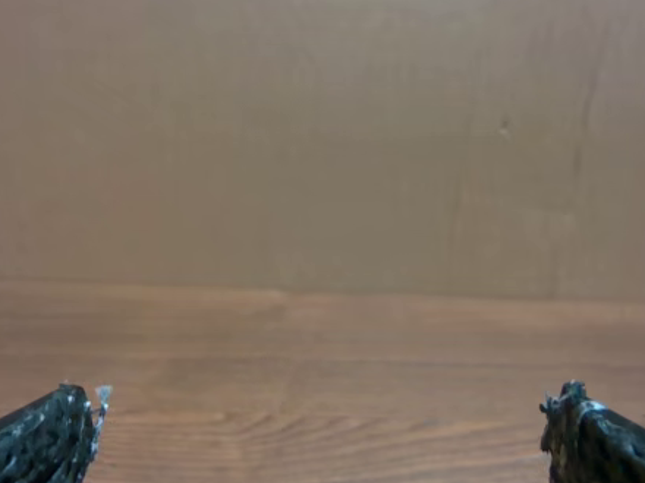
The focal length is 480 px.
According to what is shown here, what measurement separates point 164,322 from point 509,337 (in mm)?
403

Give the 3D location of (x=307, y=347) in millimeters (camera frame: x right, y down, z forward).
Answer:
(-16, 116, 518)

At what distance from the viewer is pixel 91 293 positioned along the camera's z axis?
2.064 ft

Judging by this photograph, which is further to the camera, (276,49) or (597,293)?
(597,293)

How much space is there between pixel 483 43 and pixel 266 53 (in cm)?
25.5

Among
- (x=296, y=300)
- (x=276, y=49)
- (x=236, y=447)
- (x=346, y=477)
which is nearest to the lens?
(x=346, y=477)

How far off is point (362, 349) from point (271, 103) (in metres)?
0.311

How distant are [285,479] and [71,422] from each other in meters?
0.298

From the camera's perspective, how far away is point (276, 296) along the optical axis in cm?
63.7

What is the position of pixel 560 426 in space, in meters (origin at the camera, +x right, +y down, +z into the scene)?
(0.048, 0.038, 0.095)

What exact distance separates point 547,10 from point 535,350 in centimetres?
38.8

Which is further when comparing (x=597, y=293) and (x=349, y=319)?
(x=597, y=293)

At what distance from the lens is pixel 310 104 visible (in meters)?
0.581

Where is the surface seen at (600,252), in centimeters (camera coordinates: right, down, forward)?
(37.4, 1.5, 63.1)

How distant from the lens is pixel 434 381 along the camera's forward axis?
46.6 centimetres

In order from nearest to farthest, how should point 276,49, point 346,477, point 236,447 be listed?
point 346,477 < point 236,447 < point 276,49

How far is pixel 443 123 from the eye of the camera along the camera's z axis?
1.918 feet

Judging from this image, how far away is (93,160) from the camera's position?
610mm

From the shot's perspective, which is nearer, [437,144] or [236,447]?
[236,447]

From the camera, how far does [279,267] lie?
648 mm

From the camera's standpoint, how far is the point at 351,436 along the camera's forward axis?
39.2 cm

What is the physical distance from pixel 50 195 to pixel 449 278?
54.1cm

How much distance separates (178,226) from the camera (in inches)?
24.94
